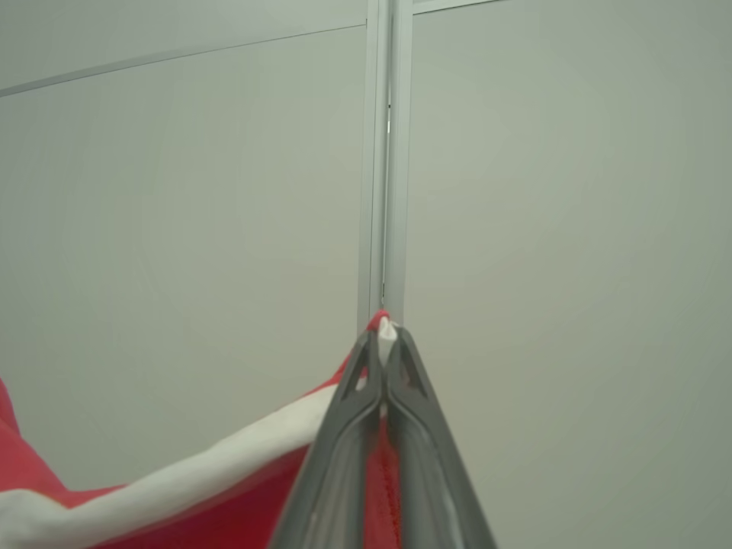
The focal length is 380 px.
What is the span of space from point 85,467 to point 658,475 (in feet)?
3.05

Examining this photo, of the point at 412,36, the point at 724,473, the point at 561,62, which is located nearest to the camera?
the point at 724,473

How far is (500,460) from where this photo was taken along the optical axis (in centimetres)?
47.6

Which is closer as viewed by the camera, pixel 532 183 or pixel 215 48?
pixel 532 183

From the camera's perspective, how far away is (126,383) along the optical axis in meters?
0.67

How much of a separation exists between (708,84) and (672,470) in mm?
484

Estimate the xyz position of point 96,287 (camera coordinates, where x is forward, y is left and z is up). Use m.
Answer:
(0.719, 0.512, -0.026)

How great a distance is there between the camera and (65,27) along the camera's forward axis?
31.73 inches

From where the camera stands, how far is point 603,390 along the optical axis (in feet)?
1.48

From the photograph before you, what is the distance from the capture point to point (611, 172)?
48.5 cm

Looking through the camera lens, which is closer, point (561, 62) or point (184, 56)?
point (561, 62)

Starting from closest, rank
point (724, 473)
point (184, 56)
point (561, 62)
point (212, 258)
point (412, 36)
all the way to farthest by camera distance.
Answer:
point (724, 473), point (561, 62), point (412, 36), point (212, 258), point (184, 56)

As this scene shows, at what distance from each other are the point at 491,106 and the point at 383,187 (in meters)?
0.19

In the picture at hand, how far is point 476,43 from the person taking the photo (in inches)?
22.36

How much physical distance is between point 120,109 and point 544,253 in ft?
2.65

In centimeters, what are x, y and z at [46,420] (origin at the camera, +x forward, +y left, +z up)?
(71.6, 63.1, -28.7)

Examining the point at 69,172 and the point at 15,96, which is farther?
the point at 15,96

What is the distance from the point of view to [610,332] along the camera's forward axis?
0.46 m

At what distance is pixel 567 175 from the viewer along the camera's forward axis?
1.648ft

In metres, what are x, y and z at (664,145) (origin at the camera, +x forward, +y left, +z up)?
(0.469, -0.379, 0.165)

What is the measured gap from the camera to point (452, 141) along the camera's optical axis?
559mm

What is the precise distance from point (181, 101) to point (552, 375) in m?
0.77

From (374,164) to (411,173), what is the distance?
6.3 centimetres
